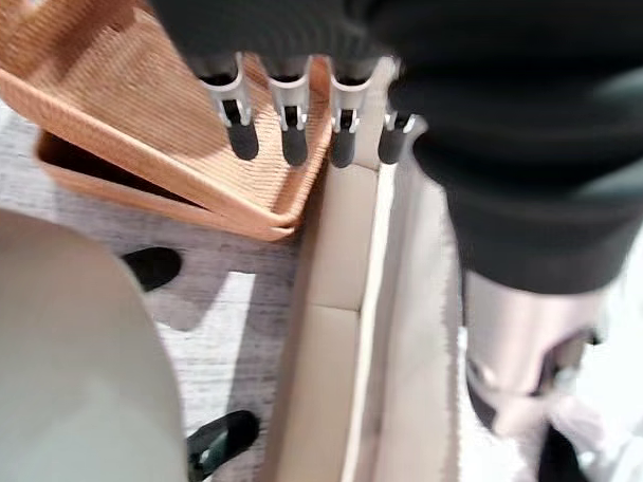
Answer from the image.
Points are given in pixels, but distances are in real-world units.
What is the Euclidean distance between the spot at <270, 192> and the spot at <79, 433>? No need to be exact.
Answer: Approximately 405 mm
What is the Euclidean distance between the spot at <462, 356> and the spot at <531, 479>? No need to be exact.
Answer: Approximately 123 mm
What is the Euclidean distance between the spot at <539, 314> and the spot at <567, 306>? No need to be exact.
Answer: Approximately 7 mm
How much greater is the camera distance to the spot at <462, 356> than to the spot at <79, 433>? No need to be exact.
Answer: Approximately 218 mm
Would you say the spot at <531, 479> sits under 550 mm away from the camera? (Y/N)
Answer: Y
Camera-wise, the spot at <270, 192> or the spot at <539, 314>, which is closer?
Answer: The spot at <539, 314>
